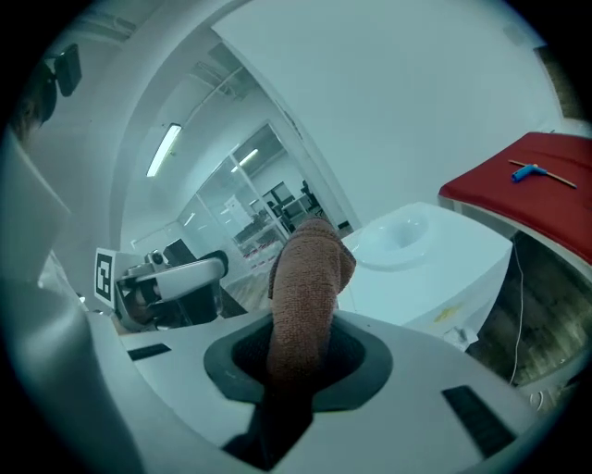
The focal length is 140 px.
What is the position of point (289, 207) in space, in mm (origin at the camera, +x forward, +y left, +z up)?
(5724, 423, 1289)

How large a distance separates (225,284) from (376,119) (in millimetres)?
4398

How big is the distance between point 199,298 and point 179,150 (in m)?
3.668

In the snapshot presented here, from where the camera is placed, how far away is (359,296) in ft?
0.648

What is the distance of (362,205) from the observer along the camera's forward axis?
1.675ft

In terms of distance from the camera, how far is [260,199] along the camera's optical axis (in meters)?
2.546

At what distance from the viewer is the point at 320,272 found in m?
0.084

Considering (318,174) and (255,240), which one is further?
(255,240)

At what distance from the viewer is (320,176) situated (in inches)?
85.51

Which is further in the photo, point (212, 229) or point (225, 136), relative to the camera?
point (212, 229)

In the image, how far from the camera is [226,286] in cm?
359.4

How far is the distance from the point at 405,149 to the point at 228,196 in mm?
3041

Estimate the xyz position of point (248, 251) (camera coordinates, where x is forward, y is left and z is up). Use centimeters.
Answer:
(314.7, 118.6, -29.2)

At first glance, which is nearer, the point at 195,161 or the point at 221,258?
the point at 221,258

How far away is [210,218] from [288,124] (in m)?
2.585

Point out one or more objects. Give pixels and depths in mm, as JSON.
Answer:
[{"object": "cloth", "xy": [309, 278], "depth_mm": 81}, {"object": "dispenser", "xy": [416, 250], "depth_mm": 178}]

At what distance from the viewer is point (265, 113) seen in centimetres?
184.7

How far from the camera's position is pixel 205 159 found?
90.37 inches
